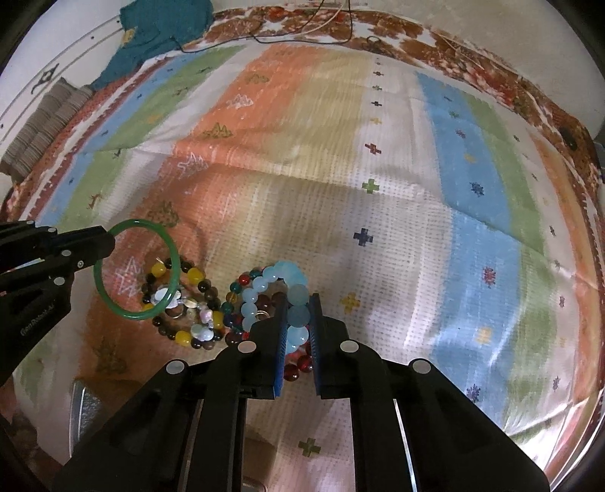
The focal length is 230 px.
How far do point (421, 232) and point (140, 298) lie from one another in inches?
10.20

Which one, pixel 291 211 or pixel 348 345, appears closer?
pixel 348 345

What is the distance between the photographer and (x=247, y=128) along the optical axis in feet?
0.818

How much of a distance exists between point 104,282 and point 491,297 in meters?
0.378

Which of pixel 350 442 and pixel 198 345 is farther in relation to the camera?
pixel 198 345

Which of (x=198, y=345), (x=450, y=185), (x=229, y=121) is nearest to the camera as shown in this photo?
(x=198, y=345)

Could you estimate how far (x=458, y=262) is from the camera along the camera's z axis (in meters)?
0.179

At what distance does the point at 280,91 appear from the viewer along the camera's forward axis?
11.15 inches

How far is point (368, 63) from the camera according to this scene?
0.339 m

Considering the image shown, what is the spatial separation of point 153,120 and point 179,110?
0.156 ft

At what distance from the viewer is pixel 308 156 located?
22.7 cm

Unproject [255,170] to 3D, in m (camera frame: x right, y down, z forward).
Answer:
(-0.047, -0.077, 0.221)

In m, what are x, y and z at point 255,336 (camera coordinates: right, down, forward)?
(-0.018, 0.035, 0.085)

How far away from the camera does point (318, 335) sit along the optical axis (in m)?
0.084

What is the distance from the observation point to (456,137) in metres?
0.257

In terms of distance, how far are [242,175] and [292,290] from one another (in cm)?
14.5

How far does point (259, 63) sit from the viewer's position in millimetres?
326
